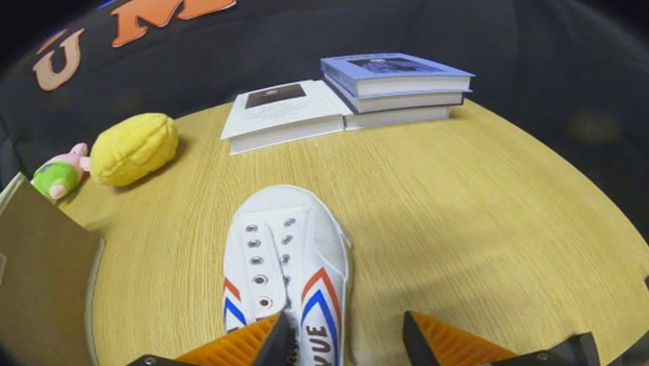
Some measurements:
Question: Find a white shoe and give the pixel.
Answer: column 288, row 289

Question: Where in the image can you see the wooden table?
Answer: column 490, row 231

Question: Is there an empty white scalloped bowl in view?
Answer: No

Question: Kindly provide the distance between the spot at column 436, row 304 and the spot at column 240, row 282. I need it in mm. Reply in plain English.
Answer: Straight-line distance, the spot at column 436, row 304 to the spot at column 240, row 282: 136 mm.

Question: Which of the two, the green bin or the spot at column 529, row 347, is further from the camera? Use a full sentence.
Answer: The camera can't see the green bin from here.

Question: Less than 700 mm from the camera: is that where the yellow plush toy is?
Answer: Yes

